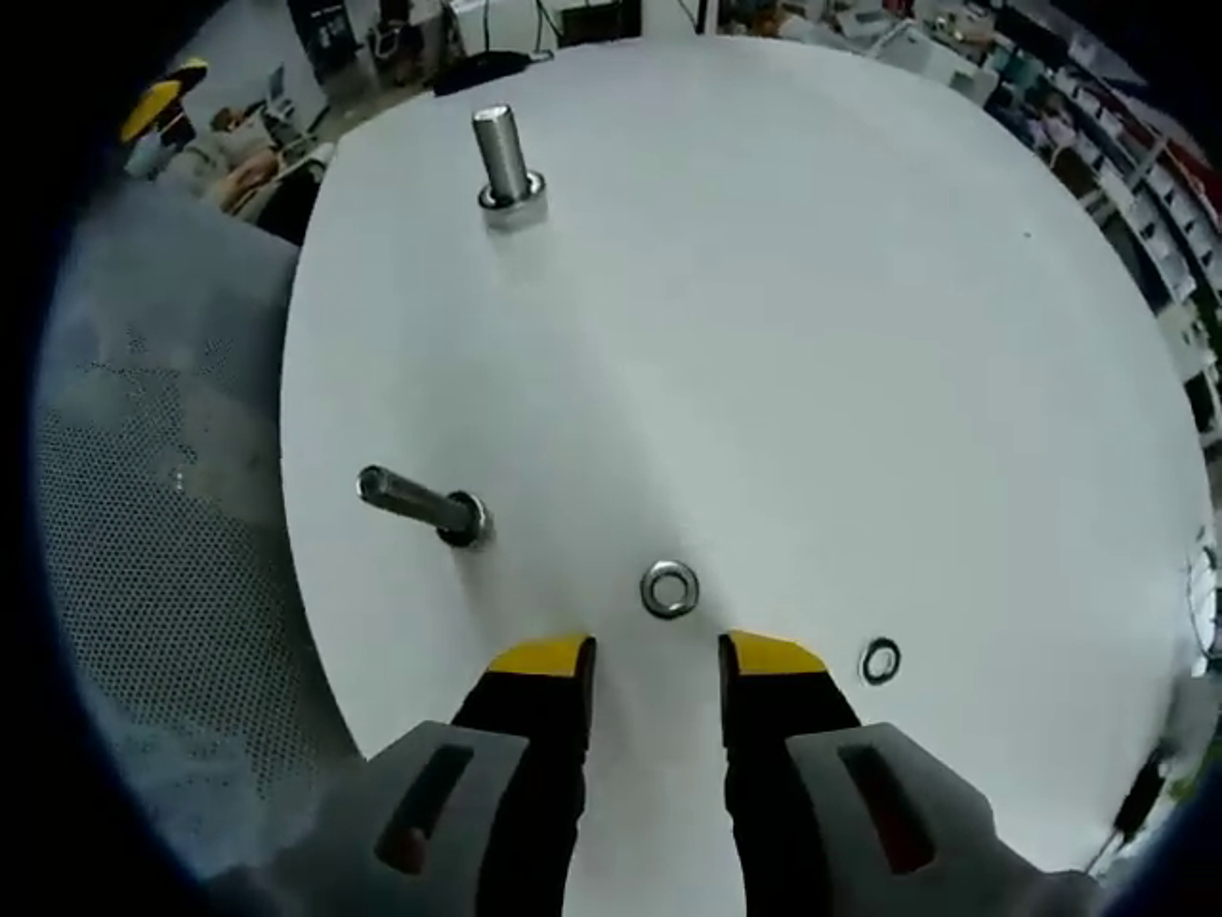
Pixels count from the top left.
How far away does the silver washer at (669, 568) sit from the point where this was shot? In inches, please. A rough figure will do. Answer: 5 inches.
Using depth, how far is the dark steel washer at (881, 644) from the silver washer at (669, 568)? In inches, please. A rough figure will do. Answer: 4 inches.
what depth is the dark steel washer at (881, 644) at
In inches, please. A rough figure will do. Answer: 5 inches.
